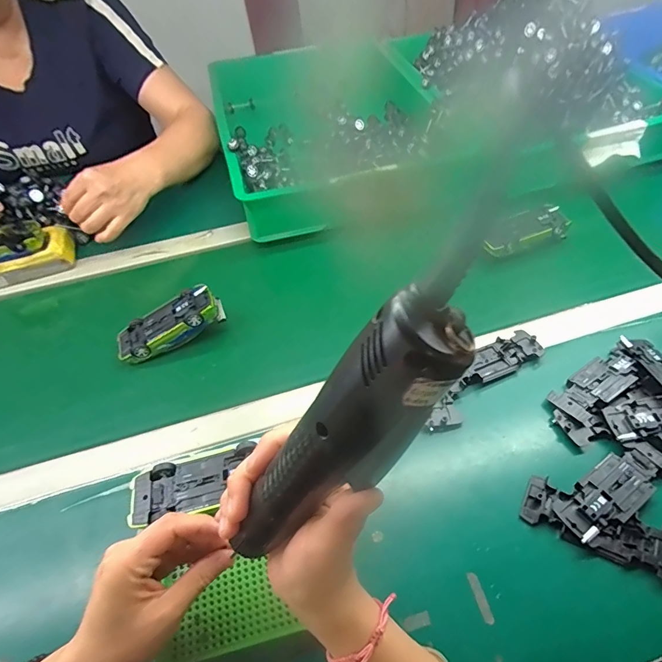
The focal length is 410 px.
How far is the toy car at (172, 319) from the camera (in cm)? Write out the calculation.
Endpoints: (119, 359), (220, 299)
True span ≈ 14.6 cm
Apparent span = √((220 − 119)² + (359 − 299)²) = 117 px
Distance = focal length × true span / apparent span = 410 × 14.6 / 117 = 51.2 cm
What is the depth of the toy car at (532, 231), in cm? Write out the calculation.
Endpoints: (483, 249), (568, 220)
True span ≈ 12.8 cm
Apparent span = √((568 − 483)² + (249 − 220)²) = 90 px
Distance = focal length × true span / apparent span = 410 × 12.8 / 90 = 58.3 cm
